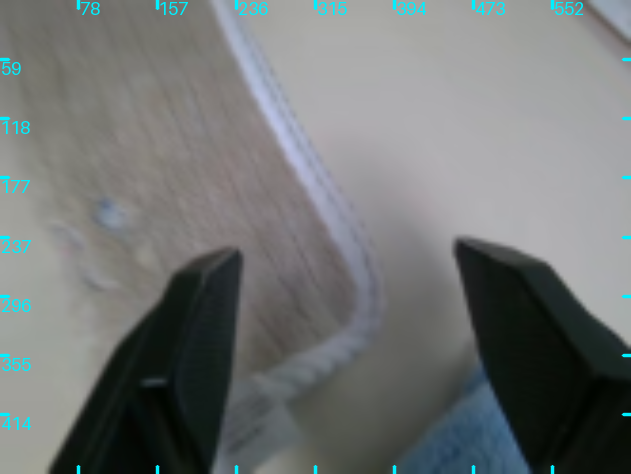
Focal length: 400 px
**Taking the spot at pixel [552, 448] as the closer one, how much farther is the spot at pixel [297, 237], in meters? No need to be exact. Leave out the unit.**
0.08

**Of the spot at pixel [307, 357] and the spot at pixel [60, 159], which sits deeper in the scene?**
spot at pixel [60, 159]

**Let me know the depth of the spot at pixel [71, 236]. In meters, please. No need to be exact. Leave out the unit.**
0.14

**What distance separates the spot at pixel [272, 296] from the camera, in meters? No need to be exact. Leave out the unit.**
0.13

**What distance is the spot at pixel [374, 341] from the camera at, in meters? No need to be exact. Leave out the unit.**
0.13

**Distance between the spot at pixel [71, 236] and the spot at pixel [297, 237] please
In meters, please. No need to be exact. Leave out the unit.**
0.08

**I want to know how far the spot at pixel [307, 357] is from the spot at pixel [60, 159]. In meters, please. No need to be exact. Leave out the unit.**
0.12

